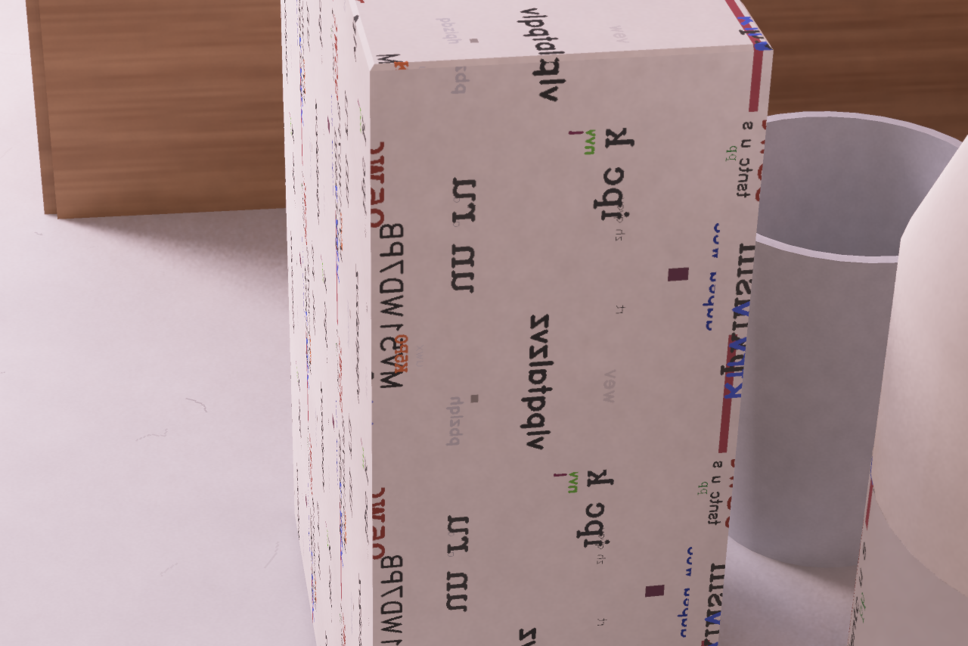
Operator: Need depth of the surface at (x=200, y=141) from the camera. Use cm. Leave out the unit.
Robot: 70.4
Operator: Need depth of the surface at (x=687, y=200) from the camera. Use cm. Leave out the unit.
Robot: 36.6
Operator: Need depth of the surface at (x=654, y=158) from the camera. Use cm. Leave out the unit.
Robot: 36.1
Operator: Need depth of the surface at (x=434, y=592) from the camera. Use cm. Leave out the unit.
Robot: 39.8
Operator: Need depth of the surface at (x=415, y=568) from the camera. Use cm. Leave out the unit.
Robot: 39.5
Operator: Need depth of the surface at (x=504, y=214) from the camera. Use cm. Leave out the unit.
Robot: 36.2
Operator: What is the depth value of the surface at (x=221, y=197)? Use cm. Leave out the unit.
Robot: 71.5
